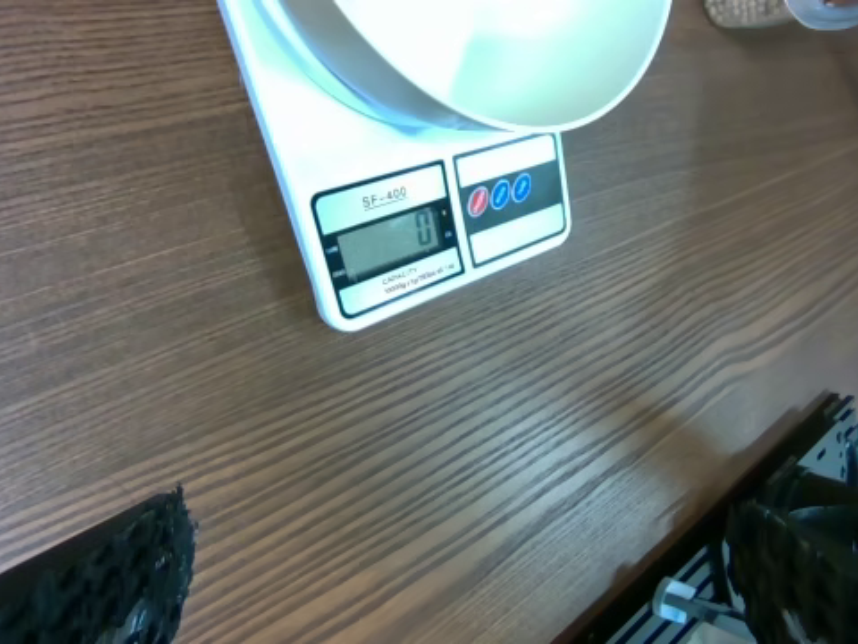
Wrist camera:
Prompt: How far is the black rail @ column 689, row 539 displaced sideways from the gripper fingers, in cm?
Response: 16.2 centimetres to the right.

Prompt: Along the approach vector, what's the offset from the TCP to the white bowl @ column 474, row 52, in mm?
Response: 228 millimetres.

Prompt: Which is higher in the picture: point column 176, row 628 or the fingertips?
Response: The fingertips.

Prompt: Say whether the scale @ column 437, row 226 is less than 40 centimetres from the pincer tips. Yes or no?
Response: Yes.

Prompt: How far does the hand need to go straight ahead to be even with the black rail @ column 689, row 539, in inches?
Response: 9.8 inches.

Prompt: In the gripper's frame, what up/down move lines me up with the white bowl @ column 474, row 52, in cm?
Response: 6.7 centimetres up.

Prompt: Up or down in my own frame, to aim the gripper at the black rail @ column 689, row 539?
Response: Down.

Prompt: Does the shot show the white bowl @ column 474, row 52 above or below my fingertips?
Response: Above.

